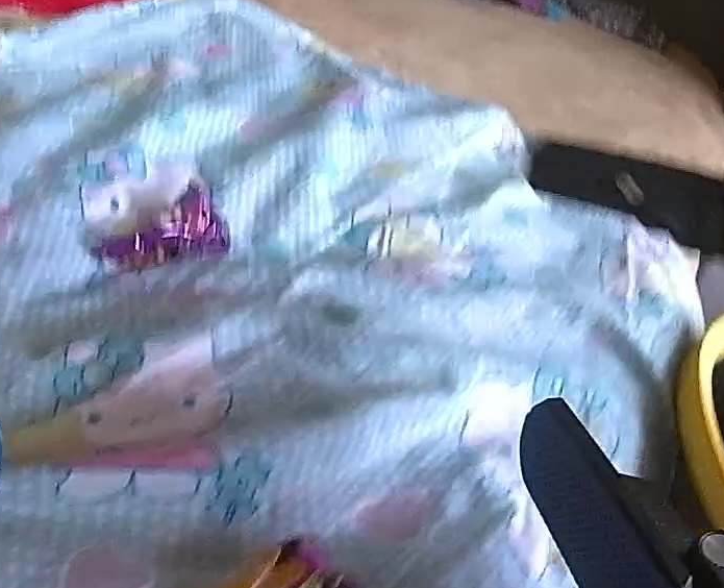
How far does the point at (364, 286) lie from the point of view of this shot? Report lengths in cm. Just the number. 35
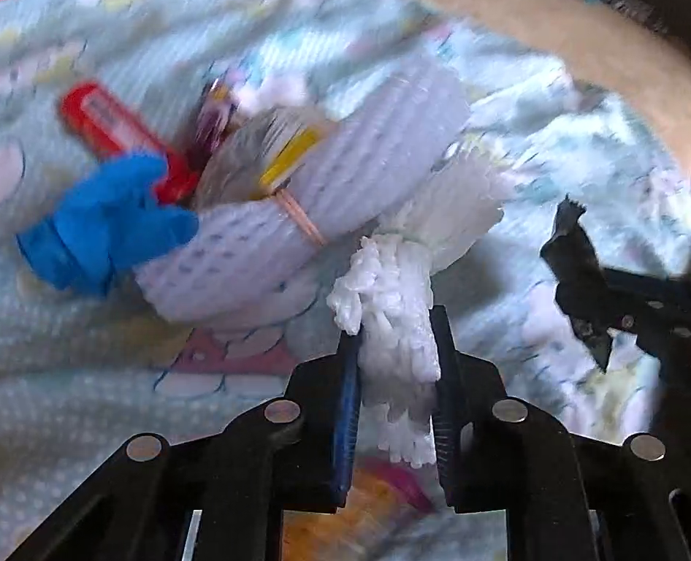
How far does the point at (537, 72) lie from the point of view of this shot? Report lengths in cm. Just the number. 40
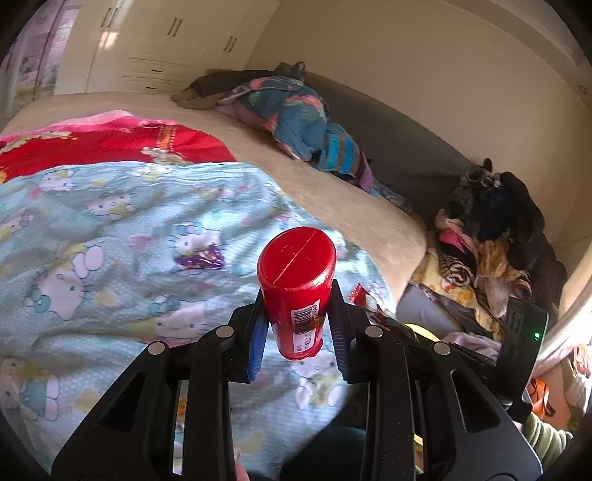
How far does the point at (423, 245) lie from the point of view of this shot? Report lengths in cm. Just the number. 105
